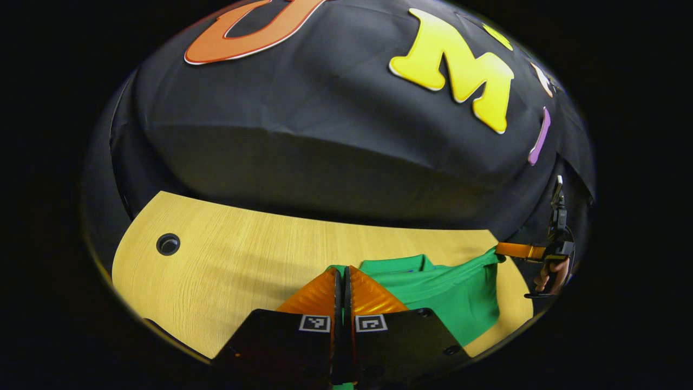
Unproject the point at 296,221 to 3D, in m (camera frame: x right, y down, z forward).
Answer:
(-0.096, 0.051, 0.328)

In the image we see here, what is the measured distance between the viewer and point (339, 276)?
12.4 cm

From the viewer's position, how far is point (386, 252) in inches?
12.49

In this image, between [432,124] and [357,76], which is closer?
[357,76]

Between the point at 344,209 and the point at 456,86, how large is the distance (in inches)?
14.66

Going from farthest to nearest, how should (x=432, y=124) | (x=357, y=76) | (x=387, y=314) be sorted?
1. (x=432, y=124)
2. (x=357, y=76)
3. (x=387, y=314)

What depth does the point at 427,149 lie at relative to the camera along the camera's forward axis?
0.931ft

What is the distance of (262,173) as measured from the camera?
28.6 cm

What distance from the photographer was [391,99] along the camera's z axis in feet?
0.750

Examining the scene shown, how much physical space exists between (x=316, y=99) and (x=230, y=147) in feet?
0.565

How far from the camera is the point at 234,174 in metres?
0.276

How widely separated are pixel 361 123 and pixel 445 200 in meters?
0.289

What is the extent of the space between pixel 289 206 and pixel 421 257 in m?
0.298

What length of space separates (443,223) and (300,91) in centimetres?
49.6

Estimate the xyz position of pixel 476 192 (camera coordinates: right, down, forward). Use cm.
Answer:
(35.0, -1.9, 36.7)

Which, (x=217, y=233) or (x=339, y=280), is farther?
(x=217, y=233)

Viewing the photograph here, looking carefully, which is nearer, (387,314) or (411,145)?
(387,314)

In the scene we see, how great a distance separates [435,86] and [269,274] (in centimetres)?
44.2

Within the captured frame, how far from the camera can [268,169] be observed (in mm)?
283

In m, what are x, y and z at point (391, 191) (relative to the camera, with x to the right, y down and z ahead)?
(0.094, -0.016, 0.341)

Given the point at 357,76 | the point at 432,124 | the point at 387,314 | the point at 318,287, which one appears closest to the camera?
the point at 387,314

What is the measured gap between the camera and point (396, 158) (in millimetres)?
291

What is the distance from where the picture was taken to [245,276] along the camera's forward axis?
0.196m
